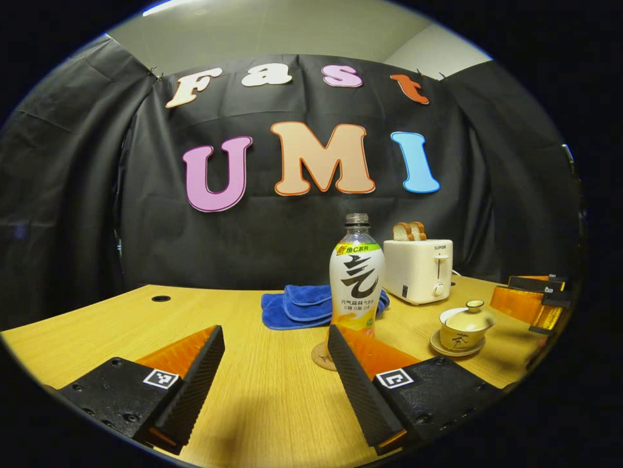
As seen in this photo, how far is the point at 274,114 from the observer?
756mm

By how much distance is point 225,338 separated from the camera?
310mm

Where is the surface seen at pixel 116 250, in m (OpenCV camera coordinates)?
(-0.808, 0.075, 0.583)

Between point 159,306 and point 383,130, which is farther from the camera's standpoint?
point 383,130

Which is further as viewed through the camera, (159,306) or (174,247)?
(174,247)

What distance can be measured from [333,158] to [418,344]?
0.725 m

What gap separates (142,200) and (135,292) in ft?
1.457

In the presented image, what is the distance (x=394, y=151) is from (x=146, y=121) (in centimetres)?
122.1

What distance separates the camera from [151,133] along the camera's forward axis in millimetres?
685

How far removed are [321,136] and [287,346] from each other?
81.6cm

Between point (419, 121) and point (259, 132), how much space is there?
30.65 inches

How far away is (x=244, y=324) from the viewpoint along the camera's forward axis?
388 mm

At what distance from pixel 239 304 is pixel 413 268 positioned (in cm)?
47.3

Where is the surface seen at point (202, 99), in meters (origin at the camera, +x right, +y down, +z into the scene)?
(-0.521, -0.804, 0.746)

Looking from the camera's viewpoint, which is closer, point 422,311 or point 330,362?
point 330,362

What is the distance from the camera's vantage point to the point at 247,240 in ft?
2.490

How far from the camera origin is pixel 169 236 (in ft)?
2.345

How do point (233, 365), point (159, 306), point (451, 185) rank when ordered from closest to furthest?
1. point (233, 365)
2. point (159, 306)
3. point (451, 185)

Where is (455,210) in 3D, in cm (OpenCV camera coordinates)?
(65.3, -11.8, 76.9)

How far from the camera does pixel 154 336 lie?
0.865 feet

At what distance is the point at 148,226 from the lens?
0.672m

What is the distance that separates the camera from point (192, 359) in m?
0.079

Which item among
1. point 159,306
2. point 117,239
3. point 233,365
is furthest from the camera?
point 117,239
